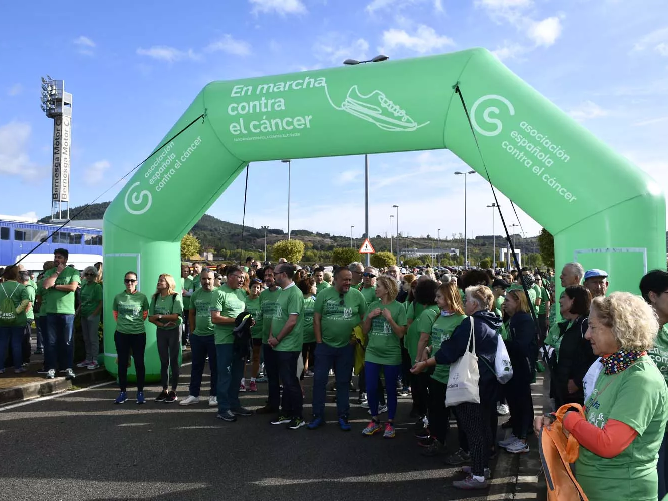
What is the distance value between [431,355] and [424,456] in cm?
99

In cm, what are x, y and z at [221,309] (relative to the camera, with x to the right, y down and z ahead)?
(-145, 76, 693)

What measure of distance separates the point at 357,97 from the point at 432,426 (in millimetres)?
3941

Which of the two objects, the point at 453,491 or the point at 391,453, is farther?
the point at 391,453

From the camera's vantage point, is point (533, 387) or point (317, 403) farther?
point (533, 387)

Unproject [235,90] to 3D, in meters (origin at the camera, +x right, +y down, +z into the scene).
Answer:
(-1.35, -2.21, 7.42)

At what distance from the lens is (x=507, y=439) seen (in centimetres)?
570

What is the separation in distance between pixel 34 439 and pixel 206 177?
3.93 metres

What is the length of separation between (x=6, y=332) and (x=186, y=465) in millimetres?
5245

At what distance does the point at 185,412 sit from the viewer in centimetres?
688

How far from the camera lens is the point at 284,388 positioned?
21.3ft

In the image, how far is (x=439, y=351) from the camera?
472 cm

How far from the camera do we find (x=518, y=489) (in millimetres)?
4536

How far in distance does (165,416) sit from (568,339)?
483 cm

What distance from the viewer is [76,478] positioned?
15.3ft

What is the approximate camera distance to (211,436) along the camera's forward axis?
19.3 feet

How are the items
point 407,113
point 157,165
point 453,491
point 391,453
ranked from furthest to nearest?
1. point 157,165
2. point 407,113
3. point 391,453
4. point 453,491

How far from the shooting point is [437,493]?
4448 millimetres

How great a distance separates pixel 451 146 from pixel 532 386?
4263 millimetres

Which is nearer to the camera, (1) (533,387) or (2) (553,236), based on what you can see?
(2) (553,236)

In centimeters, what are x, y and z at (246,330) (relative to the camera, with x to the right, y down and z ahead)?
(-111, 101, 683)

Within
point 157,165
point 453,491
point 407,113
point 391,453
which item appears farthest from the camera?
point 157,165

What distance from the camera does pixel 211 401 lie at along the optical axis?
728cm
